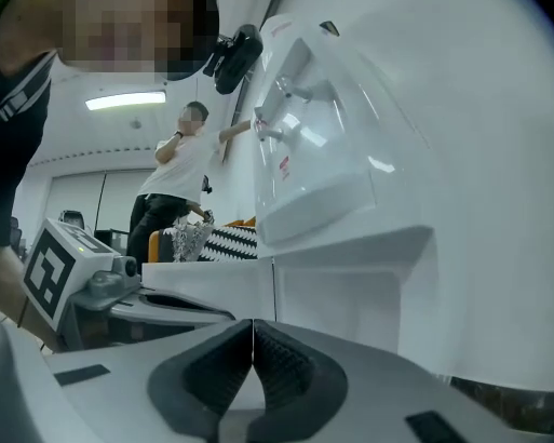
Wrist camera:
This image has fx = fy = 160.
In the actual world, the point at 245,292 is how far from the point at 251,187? 54.3 in
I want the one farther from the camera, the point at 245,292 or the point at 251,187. The point at 251,187
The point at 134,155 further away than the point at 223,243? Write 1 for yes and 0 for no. 1
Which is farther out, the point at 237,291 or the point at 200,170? The point at 200,170
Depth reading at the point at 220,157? 123.6 in
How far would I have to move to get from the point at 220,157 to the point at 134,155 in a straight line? 74.7 in
